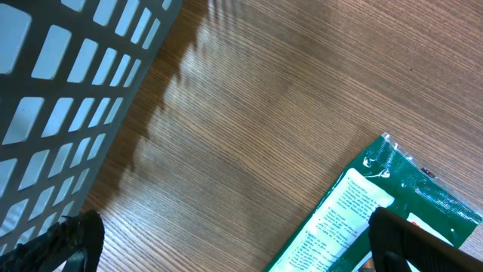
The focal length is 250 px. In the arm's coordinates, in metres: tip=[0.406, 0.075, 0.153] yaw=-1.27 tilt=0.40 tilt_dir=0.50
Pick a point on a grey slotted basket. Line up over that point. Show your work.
Grey slotted basket: pixel (79, 44)
Going straight down, the gripper lands at: (254, 157)
Error right in the image ≈ -0.097 m
Error up in the image ≈ 0.082 m
Image right, in the arm's axes = (cos(yaw), sin(yaw)) = (cos(-1.27), sin(-1.27)) = (0.296, -0.955)
Image up, in the arm's axes = (-sin(yaw), cos(yaw)) = (0.955, 0.296)
Move = error right * image right + error up * image up = -0.097 * (0.296, -0.955) + 0.082 * (0.955, 0.296) = (0.050, 0.117) m
Goal = tip + move = (0.406, 0.075) + (0.050, 0.117) = (0.456, 0.192) m
Distance to move = sqrt(0.050^2 + 0.117^2) = 0.127 m
Lined up before the move (within 0.02 m)? 0.127 >= 0.02, so no
